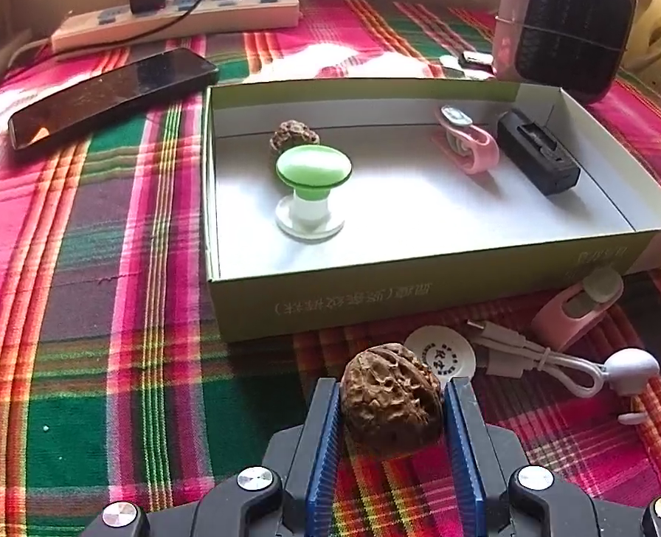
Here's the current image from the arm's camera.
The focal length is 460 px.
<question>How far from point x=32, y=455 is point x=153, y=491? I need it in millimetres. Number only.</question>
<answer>53</answer>
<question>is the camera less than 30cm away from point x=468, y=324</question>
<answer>Yes</answer>
